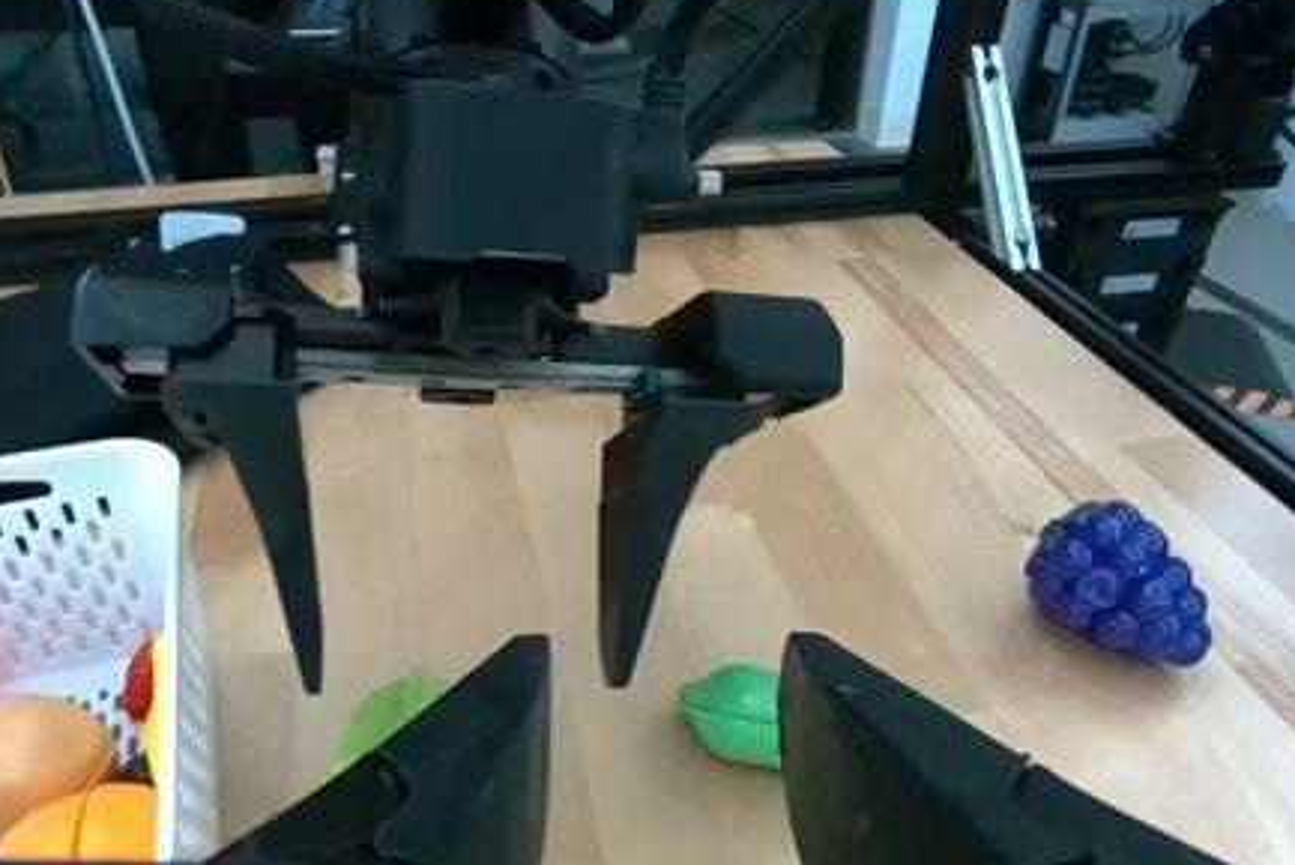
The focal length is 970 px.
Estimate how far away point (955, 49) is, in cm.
63.7
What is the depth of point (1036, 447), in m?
0.460
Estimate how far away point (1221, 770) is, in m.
0.308
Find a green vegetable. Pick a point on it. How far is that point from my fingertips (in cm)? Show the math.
Where the fingertips would meet: pixel (664, 676), depth ≈ 11.0 cm
Green vegetable: pixel (728, 704), depth ≈ 30.4 cm
Forward = object depth - fingertip depth = 30.4 - 11.0 = 19.4 cm
Right of the fingertips ≈ 3.8 cm
Down from the fingertips ≈ 4.3 cm
Straight-line distance = sqrt(forward^2 + right^2 + down^2) = sqrt(19.4^2 + 3.8^2 + 4.3^2) = 20.2 cm
